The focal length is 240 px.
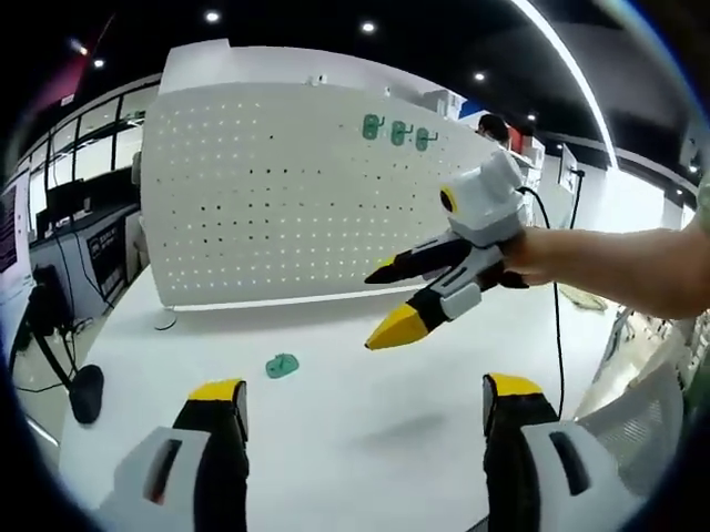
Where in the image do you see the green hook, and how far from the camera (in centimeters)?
(281,365), 26.7 centimeters

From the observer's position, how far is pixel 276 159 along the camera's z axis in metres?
0.30

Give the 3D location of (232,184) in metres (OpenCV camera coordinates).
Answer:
(-0.188, -0.127, 0.289)

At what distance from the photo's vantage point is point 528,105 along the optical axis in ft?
7.82

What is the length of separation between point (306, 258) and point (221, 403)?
33.0 centimetres

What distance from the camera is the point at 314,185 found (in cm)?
34.0

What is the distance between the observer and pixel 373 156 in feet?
1.16

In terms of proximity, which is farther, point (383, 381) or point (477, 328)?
point (477, 328)

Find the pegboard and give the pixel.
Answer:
[277, 200]

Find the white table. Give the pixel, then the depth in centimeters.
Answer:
(366, 443), 19.4 centimeters

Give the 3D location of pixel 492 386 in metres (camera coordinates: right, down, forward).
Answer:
(0.060, 0.053, 0.086)

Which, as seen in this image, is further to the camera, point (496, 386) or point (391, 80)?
point (391, 80)

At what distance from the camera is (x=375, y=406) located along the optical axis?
9.50 inches

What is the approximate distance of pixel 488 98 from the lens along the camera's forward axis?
2566mm

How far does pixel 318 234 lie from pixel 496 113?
449.7 cm

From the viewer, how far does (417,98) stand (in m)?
2.54

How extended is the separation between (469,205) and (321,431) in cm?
26.0

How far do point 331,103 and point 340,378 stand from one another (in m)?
0.39

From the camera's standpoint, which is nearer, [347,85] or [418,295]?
[418,295]

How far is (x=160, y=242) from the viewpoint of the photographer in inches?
10.59
